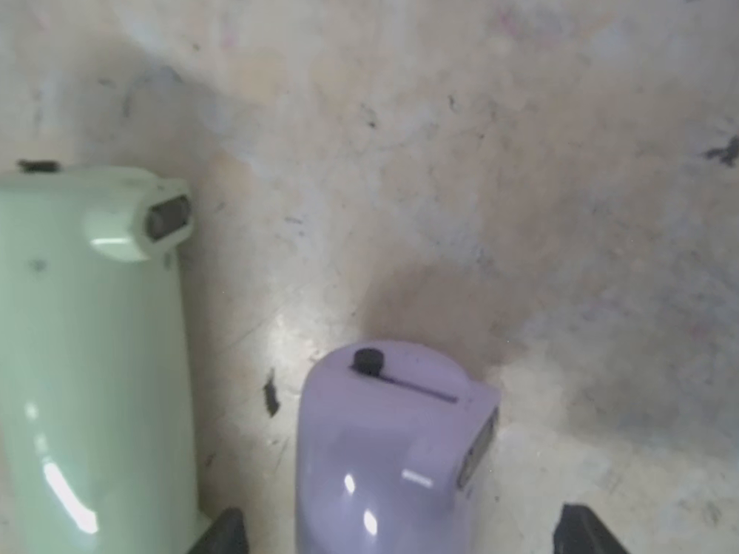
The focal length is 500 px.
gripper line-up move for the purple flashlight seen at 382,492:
Left 5 millimetres / up 14 millimetres.
